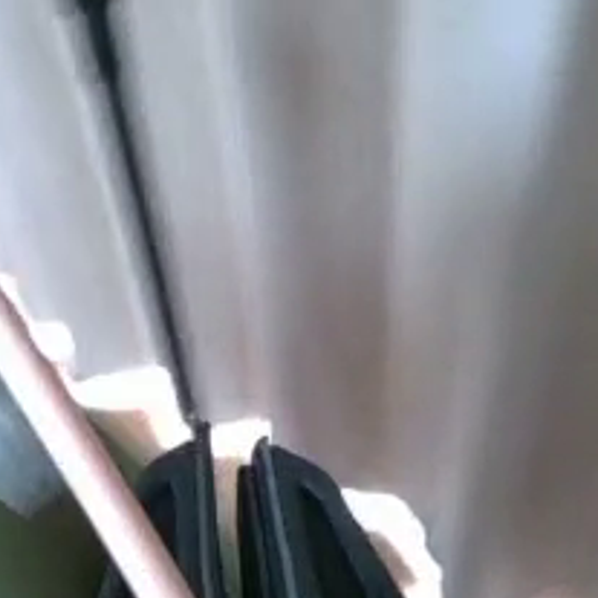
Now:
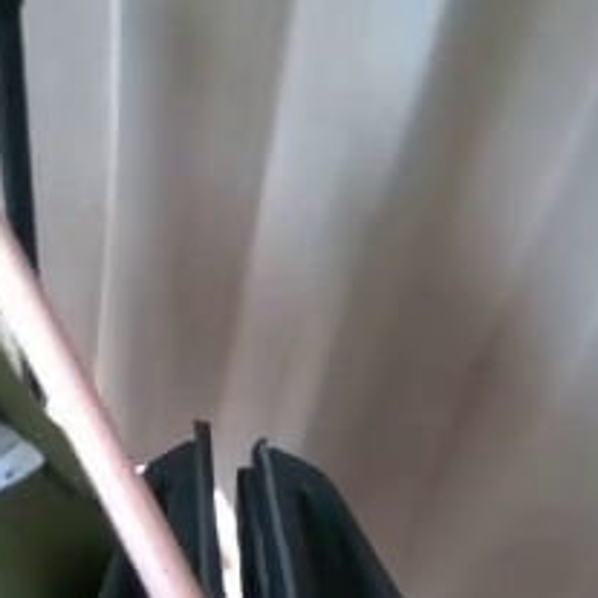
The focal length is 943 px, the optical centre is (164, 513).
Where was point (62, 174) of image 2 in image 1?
[189, 231]
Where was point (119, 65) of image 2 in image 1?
[230, 116]
